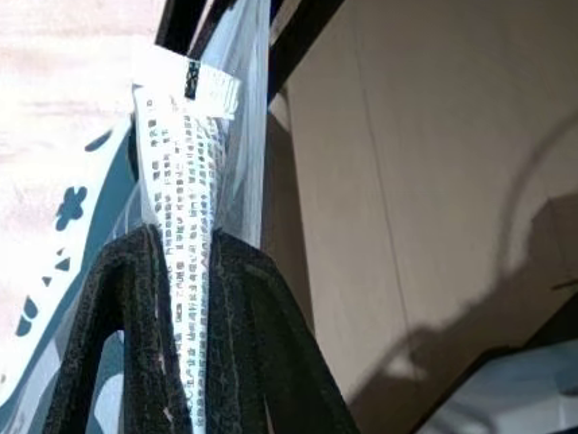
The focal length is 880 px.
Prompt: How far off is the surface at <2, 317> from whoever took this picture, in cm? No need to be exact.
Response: Depth: 28 cm.

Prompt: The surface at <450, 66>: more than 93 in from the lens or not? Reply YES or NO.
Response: NO

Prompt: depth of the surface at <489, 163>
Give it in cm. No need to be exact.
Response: Depth: 118 cm.

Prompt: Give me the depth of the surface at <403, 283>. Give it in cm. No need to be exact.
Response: The depth is 109 cm.

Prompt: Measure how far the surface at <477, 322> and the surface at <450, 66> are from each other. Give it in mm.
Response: roughly 373 mm

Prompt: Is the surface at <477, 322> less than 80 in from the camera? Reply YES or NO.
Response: YES

